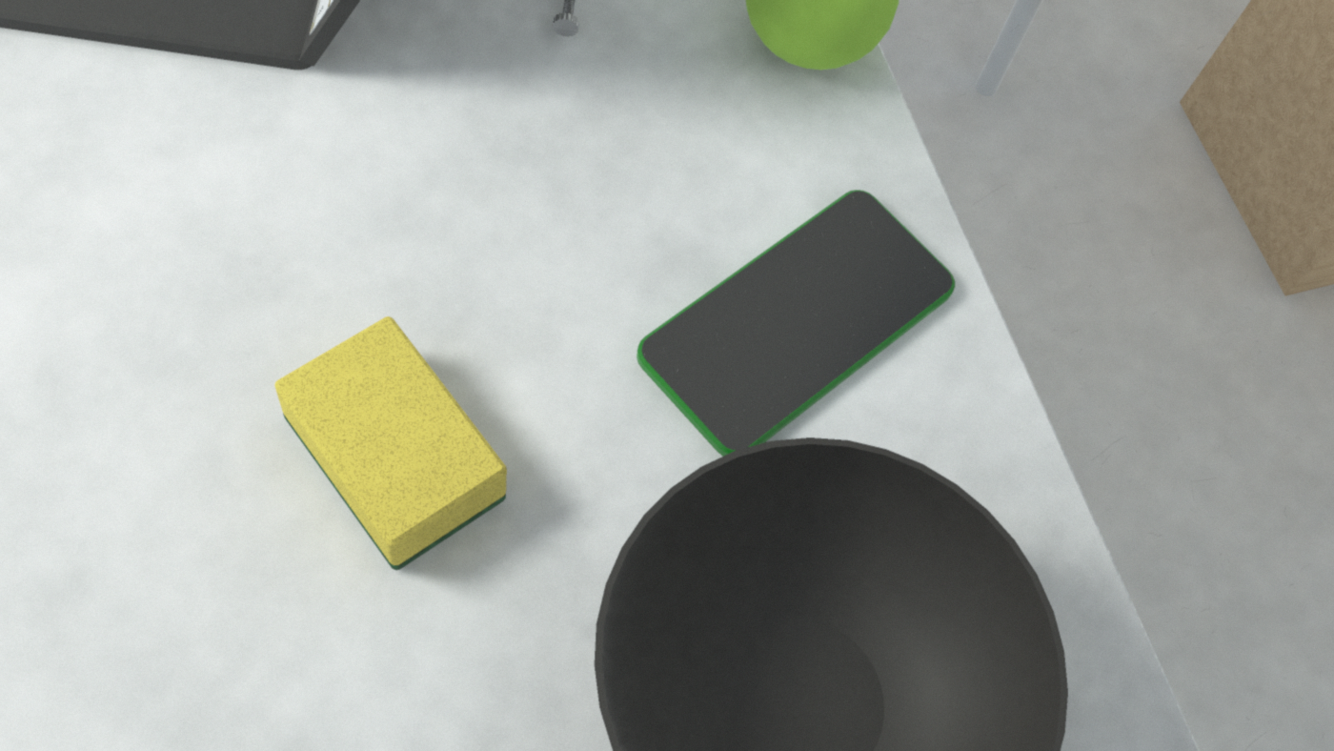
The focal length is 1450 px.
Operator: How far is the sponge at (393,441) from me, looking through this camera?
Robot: 63.2 cm.
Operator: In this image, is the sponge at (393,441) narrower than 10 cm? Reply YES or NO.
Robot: YES.
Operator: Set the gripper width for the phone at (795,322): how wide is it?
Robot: 7.7 cm.
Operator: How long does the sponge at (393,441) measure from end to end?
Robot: 9.9 cm.
